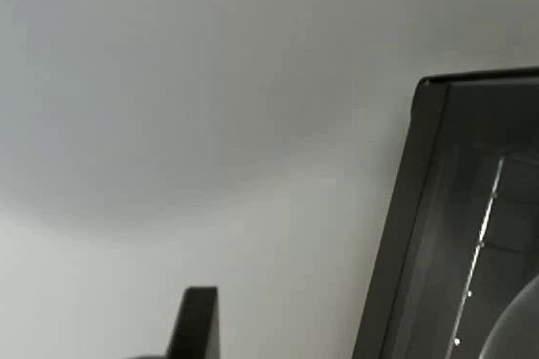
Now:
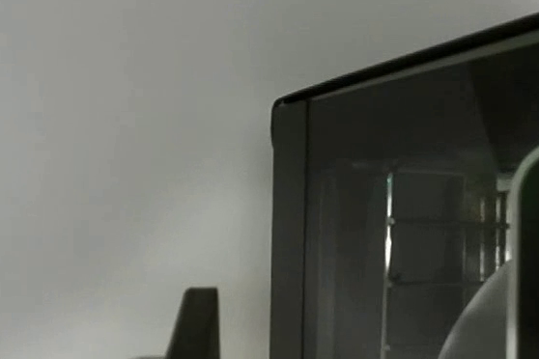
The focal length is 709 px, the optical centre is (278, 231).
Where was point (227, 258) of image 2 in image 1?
[353, 199]
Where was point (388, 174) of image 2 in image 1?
[501, 157]
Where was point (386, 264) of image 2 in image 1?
[482, 231]
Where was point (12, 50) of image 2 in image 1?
[226, 3]
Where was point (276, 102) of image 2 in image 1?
[422, 80]
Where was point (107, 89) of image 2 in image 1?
[290, 46]
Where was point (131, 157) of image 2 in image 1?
[297, 104]
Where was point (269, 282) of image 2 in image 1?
[382, 226]
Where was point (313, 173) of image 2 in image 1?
[439, 145]
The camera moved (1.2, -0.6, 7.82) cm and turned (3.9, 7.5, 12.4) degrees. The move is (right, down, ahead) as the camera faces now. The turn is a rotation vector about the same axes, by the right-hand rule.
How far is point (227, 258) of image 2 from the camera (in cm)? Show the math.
In image 1: (353, 199)
Lens distortion: small
Corrected for the turn = (353, 199) rotated by (-3.9, -7.5, -12.4) degrees = (257, 242)
Disparity in x = 257 - 227 = 30 px
Pixels from centre = 257 - 278 = -21 px
Depth = (focal length * move right - pixels from centre * move ahead) / disparity = (709 * 1.2 - (-21) * 7.82) / 30 = (850.8 - (-164.22)) / 30 = 1015.02 / 30 = 33.8 cm
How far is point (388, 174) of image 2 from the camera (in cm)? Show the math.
In image 1: (501, 157)
Lens distortion: small
Corrected for the turn = (501, 157) rotated by (-3.9, -7.5, -12.4) degrees = (387, 172)
Disparity in y = 172 - 174 = -2 px, too small to triangulate
Estimated depth: about 27.5 cm
